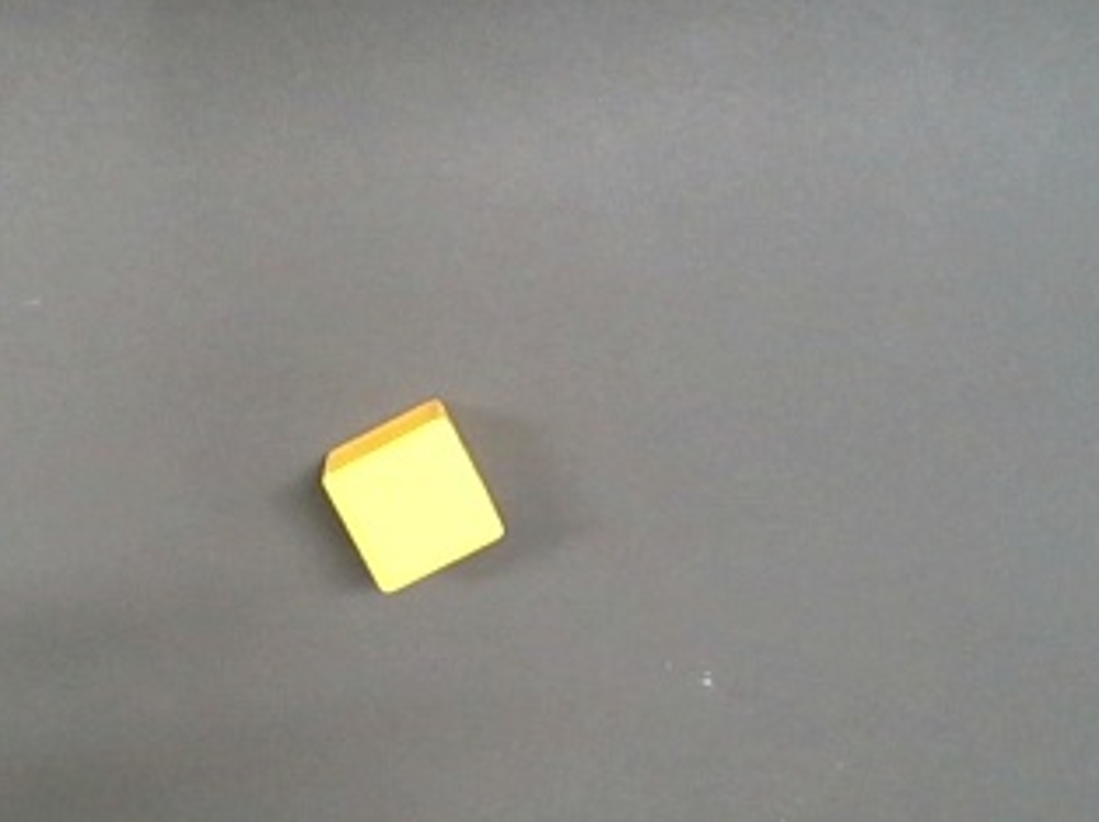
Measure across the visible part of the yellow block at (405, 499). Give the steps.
True span ≈ 5.0 cm
Opposite edges: (349, 528), (474, 465)
Apparent span = sqrt((474 - 349)^2 + (528 - 465)^2) = 140 px
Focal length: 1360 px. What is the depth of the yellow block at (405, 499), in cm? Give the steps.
Depth = focal length * true span / apparent span = 1360 * 5.0 / 140 = 48.6 cm
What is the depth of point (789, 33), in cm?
50.5
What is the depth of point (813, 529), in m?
0.544
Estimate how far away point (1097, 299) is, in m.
0.525
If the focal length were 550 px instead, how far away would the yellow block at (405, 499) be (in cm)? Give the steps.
Depth = focal length * true span / apparent span = 550 * 5.0 / 140 = 19.6 cm
